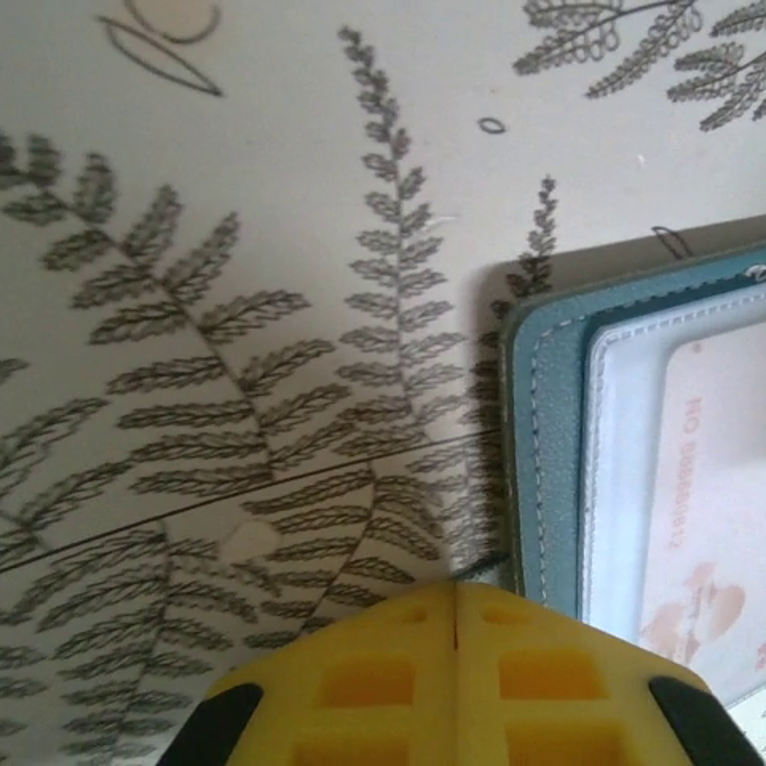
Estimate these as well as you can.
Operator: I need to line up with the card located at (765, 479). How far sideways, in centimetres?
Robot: About 5.2 cm to the right, I think.
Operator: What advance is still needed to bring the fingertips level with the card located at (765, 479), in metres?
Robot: About 0.017 m along the axis.
